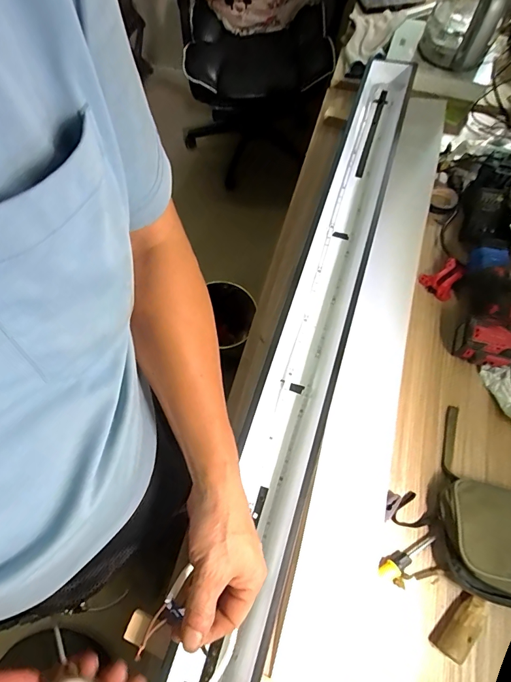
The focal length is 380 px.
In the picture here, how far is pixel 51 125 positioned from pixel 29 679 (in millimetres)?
381

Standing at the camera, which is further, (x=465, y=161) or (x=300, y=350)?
(x=465, y=161)

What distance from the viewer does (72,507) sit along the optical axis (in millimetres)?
206

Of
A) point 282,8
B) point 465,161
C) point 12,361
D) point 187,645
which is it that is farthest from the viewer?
point 282,8

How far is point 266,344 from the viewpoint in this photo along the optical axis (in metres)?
0.618

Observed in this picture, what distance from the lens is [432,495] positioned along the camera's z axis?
0.530m

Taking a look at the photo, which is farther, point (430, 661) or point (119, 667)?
point (430, 661)

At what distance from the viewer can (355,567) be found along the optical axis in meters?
0.483

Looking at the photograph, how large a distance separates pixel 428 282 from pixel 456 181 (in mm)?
258

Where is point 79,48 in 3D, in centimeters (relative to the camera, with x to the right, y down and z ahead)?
(-7.9, -12.7, 16.5)

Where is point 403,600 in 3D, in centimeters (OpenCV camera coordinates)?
(17.8, 32.5, 46.9)

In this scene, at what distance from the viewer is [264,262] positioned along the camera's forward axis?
1580 millimetres

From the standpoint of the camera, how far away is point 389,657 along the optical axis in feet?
1.471

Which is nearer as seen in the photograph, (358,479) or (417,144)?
(358,479)

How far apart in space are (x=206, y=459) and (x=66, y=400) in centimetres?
13.9

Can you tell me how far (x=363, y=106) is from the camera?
844 mm

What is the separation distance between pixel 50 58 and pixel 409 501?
0.577m

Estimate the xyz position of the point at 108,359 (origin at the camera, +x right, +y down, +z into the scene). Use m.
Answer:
(-0.097, 0.014, 0.232)

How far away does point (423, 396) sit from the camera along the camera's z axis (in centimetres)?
58.5

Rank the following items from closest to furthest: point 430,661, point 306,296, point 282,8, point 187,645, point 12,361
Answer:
point 12,361 → point 187,645 → point 430,661 → point 306,296 → point 282,8

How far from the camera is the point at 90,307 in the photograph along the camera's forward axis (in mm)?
200

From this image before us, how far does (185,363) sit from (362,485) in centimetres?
35.0

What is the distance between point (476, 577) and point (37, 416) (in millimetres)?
520
